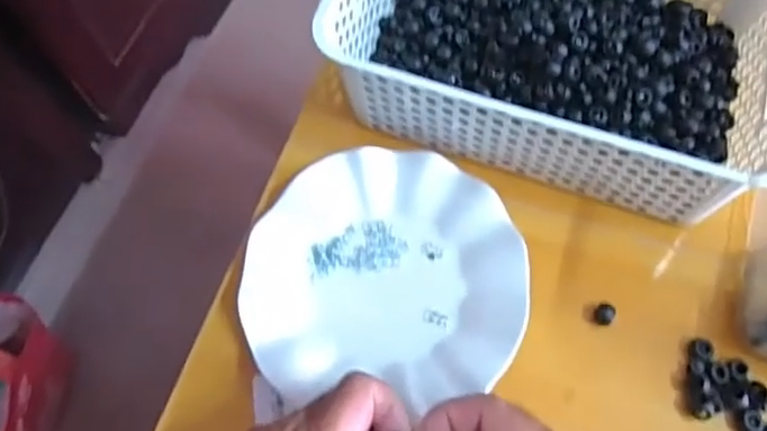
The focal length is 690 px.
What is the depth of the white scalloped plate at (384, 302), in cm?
46.3
